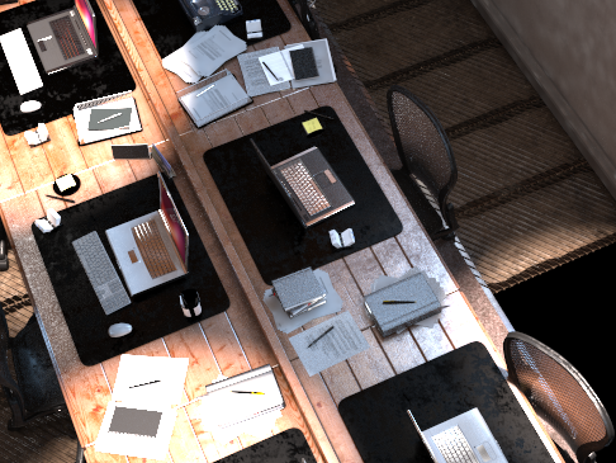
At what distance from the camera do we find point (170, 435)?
4.63 meters

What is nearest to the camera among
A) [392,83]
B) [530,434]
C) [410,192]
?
[530,434]

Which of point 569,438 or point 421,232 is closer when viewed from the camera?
point 569,438

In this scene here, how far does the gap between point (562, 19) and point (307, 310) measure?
7.39 feet

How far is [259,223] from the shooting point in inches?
204

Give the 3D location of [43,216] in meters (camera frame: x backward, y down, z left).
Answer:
(-5.32, -0.07, 1.23)

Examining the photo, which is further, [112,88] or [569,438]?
[112,88]

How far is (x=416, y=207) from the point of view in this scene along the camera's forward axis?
18.1ft

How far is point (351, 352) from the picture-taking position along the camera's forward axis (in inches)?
188

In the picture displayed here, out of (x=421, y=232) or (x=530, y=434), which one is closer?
(x=530, y=434)

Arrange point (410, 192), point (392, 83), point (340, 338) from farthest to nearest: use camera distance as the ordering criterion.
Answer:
1. point (392, 83)
2. point (410, 192)
3. point (340, 338)

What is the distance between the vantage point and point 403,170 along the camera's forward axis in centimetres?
570

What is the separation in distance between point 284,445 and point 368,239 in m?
1.06

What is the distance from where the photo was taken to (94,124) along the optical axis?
5.59m

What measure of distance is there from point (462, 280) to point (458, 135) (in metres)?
0.98

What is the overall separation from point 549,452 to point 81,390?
1.97 m

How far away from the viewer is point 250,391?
15.3 feet

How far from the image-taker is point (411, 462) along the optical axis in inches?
176

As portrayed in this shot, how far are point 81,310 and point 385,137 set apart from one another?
216 cm

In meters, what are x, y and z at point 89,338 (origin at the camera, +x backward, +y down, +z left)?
(-4.92, 0.46, 0.94)

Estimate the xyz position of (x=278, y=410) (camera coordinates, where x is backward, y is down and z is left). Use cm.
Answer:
(-465, 74, 12)

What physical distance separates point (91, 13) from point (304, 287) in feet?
6.09

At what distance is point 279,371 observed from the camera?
476 centimetres
